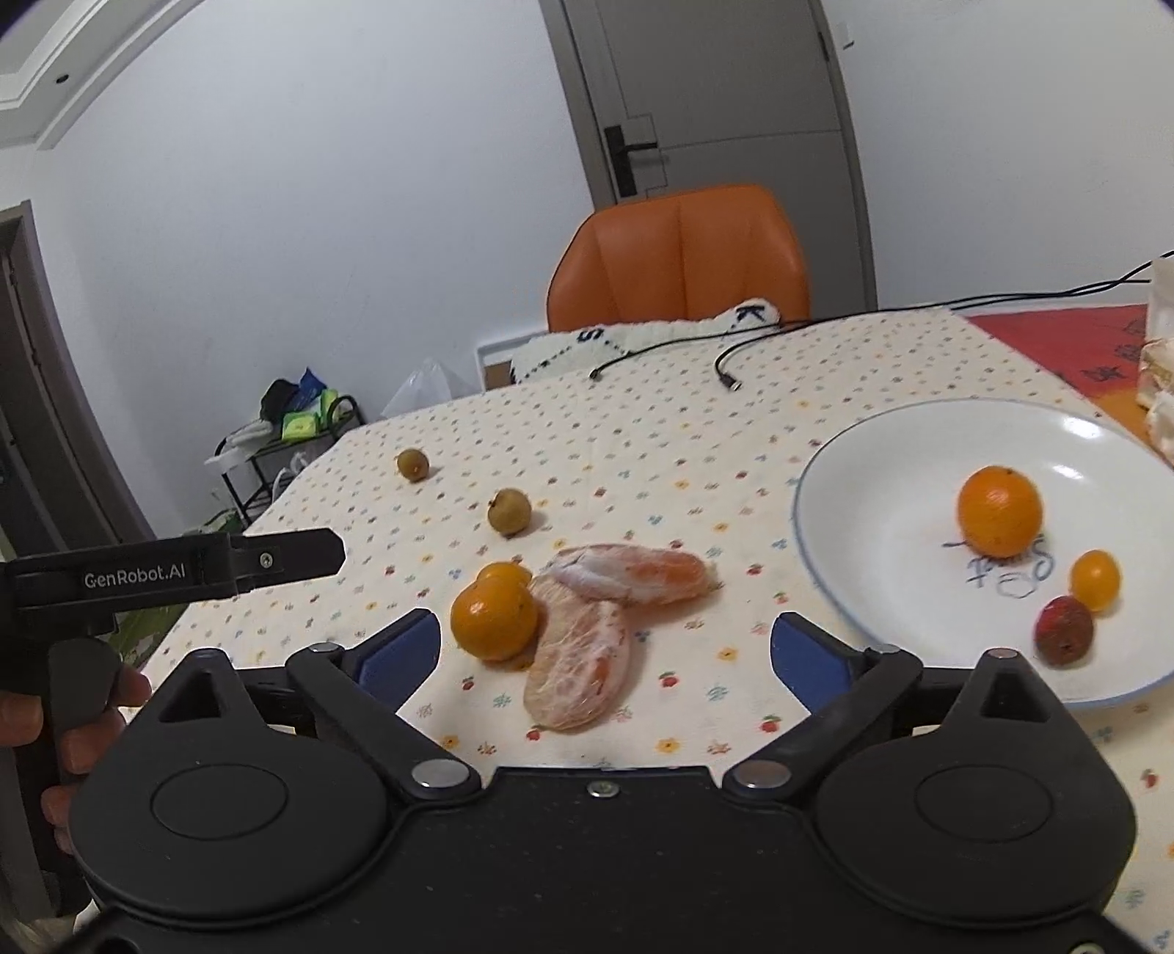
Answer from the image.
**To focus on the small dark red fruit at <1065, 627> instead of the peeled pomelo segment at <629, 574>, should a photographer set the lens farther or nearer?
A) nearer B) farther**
A) nearer

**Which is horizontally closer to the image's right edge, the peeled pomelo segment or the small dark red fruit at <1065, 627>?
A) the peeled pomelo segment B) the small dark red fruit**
B) the small dark red fruit

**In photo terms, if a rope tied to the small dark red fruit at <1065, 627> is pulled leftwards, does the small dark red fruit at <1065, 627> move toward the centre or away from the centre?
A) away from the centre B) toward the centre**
B) toward the centre

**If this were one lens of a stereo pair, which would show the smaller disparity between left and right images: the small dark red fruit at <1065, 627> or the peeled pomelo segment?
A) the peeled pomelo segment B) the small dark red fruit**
A) the peeled pomelo segment

